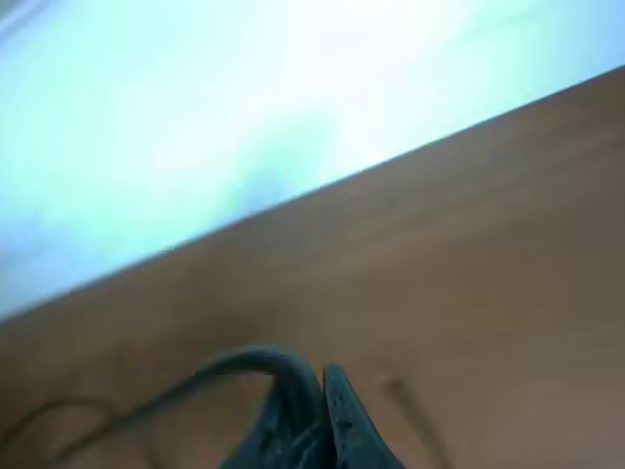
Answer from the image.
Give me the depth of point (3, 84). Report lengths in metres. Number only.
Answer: 0.432
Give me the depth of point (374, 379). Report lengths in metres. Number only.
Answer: 0.452
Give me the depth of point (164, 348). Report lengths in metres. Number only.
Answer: 0.615
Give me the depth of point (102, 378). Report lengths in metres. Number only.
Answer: 0.648
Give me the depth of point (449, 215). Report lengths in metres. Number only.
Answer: 0.495
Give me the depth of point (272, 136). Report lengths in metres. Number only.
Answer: 0.528
